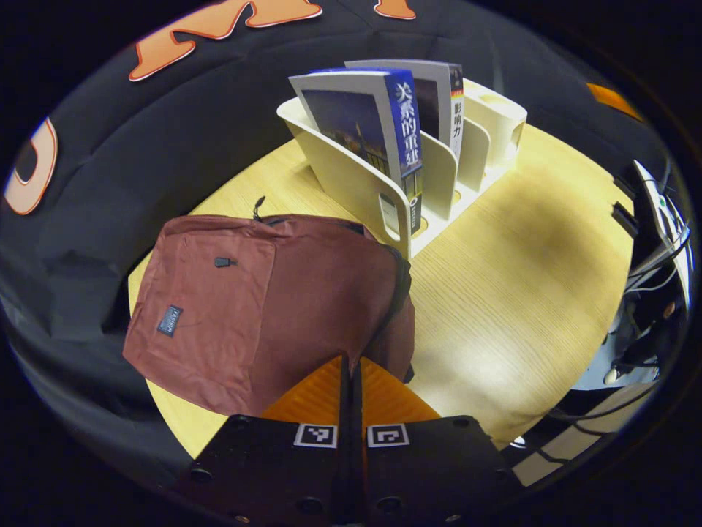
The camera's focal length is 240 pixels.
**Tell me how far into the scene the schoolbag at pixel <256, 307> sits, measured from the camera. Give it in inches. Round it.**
10 in

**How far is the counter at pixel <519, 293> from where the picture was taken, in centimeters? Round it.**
24 cm

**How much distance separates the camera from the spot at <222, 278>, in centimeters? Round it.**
27 cm

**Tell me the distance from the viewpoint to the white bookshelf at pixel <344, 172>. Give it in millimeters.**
252 mm

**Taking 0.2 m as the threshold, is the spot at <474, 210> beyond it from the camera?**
yep

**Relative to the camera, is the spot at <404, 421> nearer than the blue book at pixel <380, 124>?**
yep

